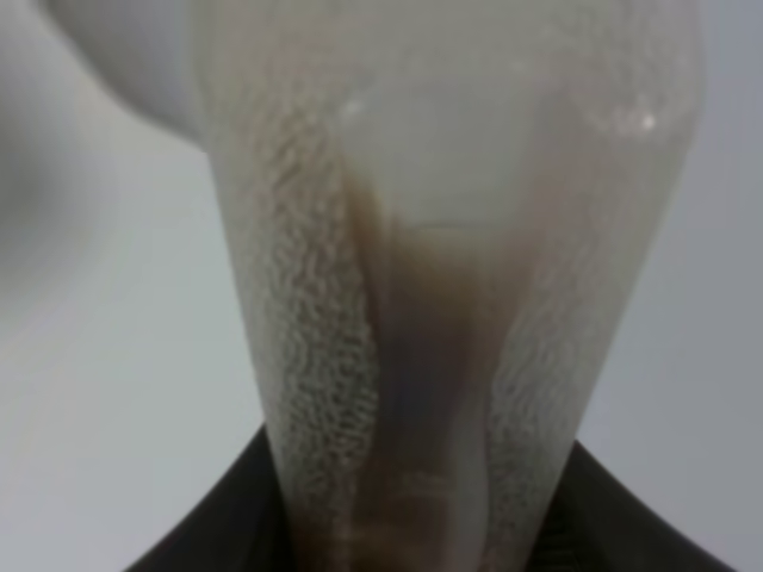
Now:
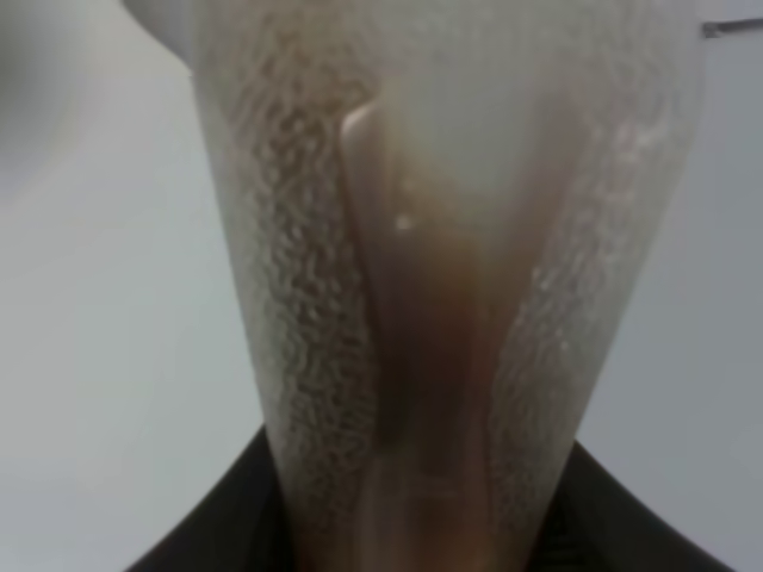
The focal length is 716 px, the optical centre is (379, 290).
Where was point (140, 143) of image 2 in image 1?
[139, 226]
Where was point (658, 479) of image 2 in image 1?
[740, 436]
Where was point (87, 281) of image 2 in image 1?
[112, 354]
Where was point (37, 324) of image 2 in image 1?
[71, 399]
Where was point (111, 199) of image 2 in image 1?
[122, 279]
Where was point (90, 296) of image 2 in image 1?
[117, 367]
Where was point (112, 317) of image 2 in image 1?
[143, 382]
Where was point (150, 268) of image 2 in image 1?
[172, 333]
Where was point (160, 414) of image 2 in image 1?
[209, 464]
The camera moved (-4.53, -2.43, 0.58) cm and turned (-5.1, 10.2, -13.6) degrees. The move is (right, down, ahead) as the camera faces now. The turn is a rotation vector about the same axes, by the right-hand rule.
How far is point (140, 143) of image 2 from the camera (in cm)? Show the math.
Same point in image 1: (139, 226)
Lens distortion: small
Corrected for the turn = (139, 226) rotated by (5.1, -10.2, 13.6) degrees = (15, 77)
Disparity in x = 15 − 140 = -125 px
Pixels from centre = 15 − 379 = -364 px
Depth = (focal length × move right − pixels from centre × move ahead) / disparity = (716 × (-4.53) − (-364) × 0.58) / (-125) = (-3243.48 − (-211.12)) / (-125) = -3032.36 / (-125) = 24.3 cm
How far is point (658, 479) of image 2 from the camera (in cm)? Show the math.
Same point in image 1: (740, 436)
Lens distortion: small
Corrected for the turn = (740, 436) rotated by (5.1, -10.2, 13.6) degrees = (556, 423)
Disparity in x = 556 − 658 = -102 px
Pixels from centre = 556 − 379 = 177 px
Depth = (focal length × move right − pixels from centre × move ahead) / disparity = (716 × (-4.53) − 177 × 0.58) / (-102) = (-3243.48 − 102.66) / (-102) = -3346.14 / (-102) = 32.8 cm
